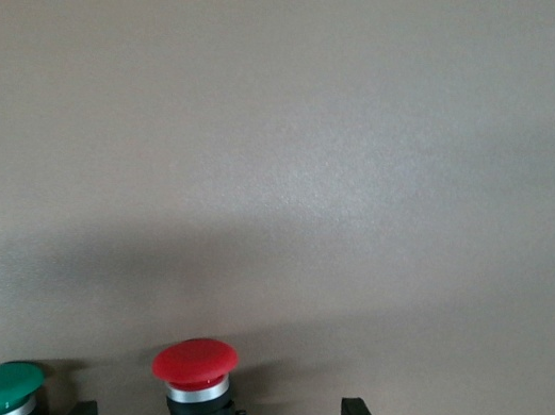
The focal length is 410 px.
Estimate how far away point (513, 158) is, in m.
0.20
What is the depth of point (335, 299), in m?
0.20
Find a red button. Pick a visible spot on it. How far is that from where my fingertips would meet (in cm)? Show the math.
Where the fingertips would meet: at (220, 406), depth ≈ 16.4 cm
Red button: at (194, 364), depth ≈ 18.1 cm
Ahead = object depth - fingertip depth = 18.1 - 16.4 = 1.7 cm
Right of the fingertips ≈ -1.3 cm
Down from the fingertips ≈ -1.2 cm
Distance = sqrt(ahead^2 + right^2 + down^2) = sqrt(1.7^2 + (-1.3)^2 + (-1.2)^2) = 2.5 cm
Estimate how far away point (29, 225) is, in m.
0.20
